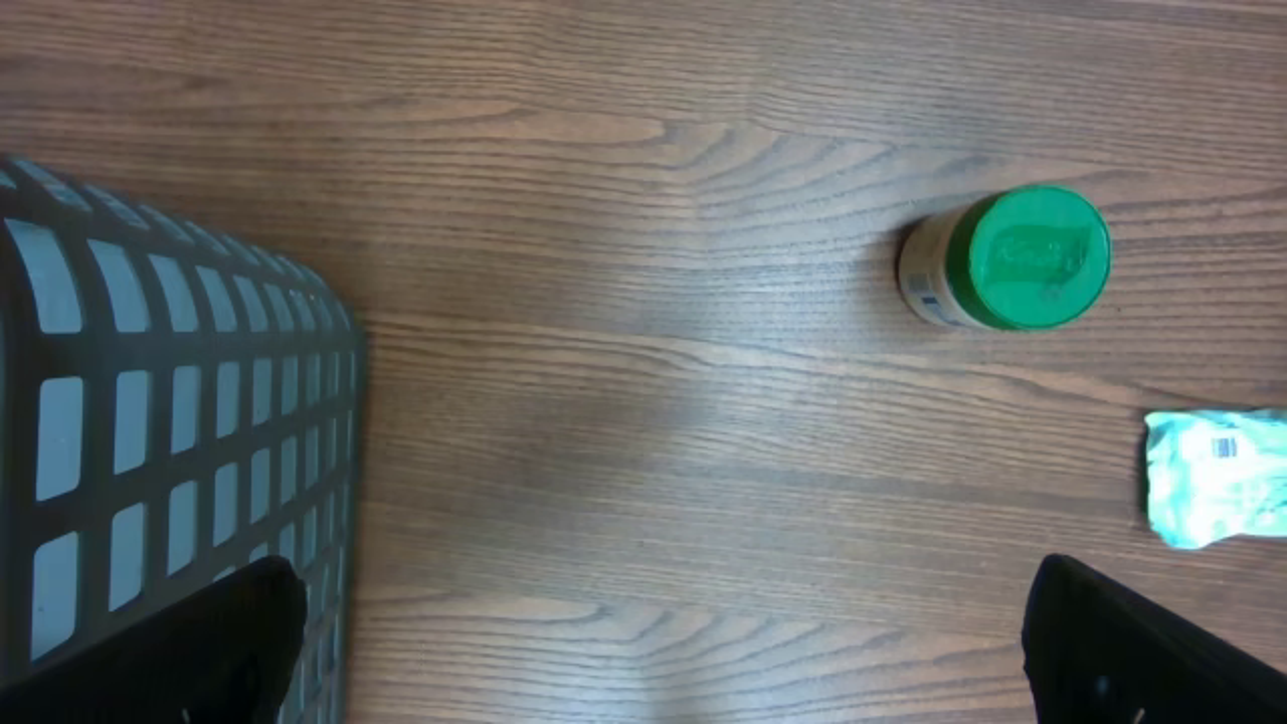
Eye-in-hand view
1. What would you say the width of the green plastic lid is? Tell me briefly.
Around 2.7 inches across.
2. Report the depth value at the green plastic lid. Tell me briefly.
11.5 inches.
